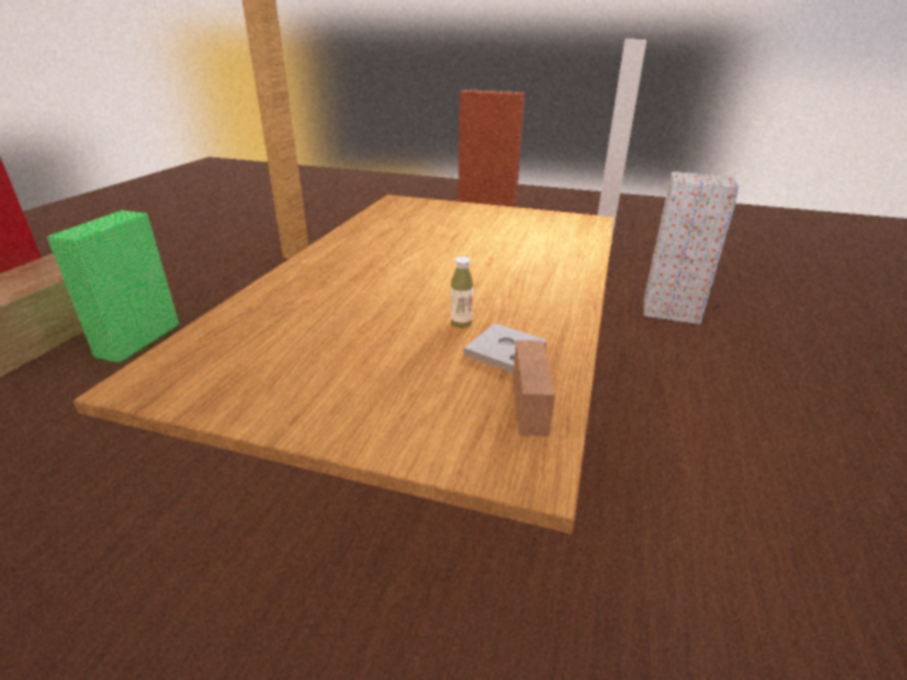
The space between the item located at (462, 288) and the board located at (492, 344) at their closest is 0.052 m.
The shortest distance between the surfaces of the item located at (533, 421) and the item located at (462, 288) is 0.204 m.
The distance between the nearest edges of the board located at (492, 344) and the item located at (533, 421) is 0.009 m.
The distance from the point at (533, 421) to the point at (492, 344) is 0.254 m.
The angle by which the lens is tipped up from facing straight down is 59 degrees.
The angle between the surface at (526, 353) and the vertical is 89 degrees.
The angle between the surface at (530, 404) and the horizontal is 90 degrees.
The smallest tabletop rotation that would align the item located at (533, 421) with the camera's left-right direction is 88 degrees.
